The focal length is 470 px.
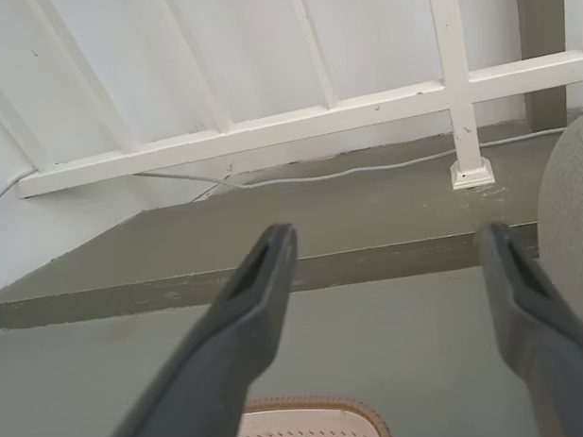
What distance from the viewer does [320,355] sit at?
2.289 feet

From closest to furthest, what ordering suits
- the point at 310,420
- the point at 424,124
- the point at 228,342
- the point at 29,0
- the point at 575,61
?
the point at 228,342 → the point at 310,420 → the point at 575,61 → the point at 29,0 → the point at 424,124

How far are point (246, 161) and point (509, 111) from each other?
60.5 cm

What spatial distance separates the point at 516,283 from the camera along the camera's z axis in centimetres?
8.0

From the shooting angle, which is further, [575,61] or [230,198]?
[230,198]

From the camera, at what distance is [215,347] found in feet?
0.257

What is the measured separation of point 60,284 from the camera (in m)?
0.997

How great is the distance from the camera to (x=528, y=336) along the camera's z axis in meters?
0.074

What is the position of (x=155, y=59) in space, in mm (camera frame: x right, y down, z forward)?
(-288, -344, 1038)

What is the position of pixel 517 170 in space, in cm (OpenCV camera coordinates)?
(39.7, -8.4, 75.7)

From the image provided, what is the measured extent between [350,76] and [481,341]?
24.24 inches

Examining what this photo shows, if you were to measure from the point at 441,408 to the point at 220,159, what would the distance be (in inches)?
28.97

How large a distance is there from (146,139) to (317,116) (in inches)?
20.98

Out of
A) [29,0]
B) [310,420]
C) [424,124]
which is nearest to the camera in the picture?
[310,420]

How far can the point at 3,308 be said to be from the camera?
3.378 feet

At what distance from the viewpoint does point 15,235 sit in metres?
1.035

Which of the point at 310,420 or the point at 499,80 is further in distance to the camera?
the point at 499,80

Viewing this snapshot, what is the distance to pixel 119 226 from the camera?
3.682ft

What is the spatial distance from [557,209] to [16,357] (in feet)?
3.294

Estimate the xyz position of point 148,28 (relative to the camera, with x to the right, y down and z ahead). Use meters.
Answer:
(-0.292, -0.396, 0.999)

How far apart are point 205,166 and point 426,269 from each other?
57.5cm

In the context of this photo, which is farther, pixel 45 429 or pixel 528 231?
pixel 45 429

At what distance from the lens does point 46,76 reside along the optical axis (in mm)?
952
